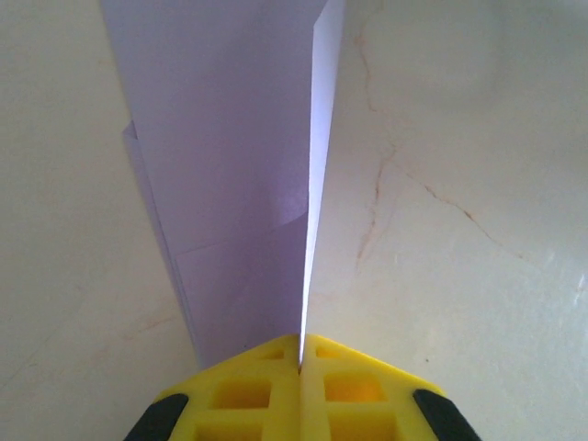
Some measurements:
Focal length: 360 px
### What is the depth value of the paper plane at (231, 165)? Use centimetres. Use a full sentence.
The paper plane at (231, 165) is at a depth of 11.5 centimetres.

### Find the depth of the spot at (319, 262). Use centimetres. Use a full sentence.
The camera sees the spot at (319, 262) at a depth of 11.3 centimetres.

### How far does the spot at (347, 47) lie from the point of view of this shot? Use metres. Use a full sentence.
The spot at (347, 47) appears at a camera distance of 0.136 metres.

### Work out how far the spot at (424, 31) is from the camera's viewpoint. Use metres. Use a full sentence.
The z-distance from the camera to the spot at (424, 31) is 0.146 metres.

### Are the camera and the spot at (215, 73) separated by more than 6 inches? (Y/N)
N

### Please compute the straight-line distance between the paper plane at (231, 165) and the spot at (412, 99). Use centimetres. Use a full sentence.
The direct distance between the paper plane at (231, 165) and the spot at (412, 99) works out to 7.4 centimetres.

